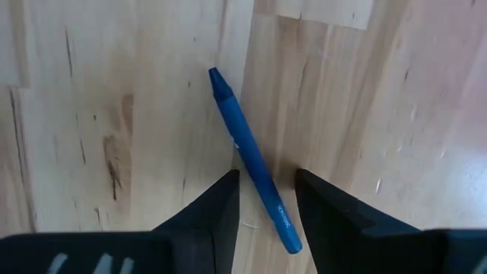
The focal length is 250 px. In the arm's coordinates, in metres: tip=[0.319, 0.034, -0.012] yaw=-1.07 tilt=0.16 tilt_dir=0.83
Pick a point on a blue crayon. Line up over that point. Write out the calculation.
Blue crayon: at (251, 160)
Where the gripper would land: (272, 180)
Gap right in the image ≈ -0.009 m
Gap up in the image ≈ 0.011 m
Image right, in the arm's axes = (cos(yaw), sin(yaw)) = (cos(-1.07), sin(-1.07)) = (0.480, -0.877)
Image up, in the arm's axes = (-sin(yaw), cos(yaw)) = (0.877, 0.480)
Move = gap right · image right + gap up · image up = -0.009 · (0.480, -0.877) + 0.011 · (0.877, 0.480) = (0.005, 0.013) m
New position = tip + move = (0.319, 0.034) + (0.005, 0.013) = (0.324, 0.047) m
Length of the move = √(0.005² + 0.013²) = 0.014 m
Lined up before moving (within 0.02 m)? 0.014 < 0.02, so yes
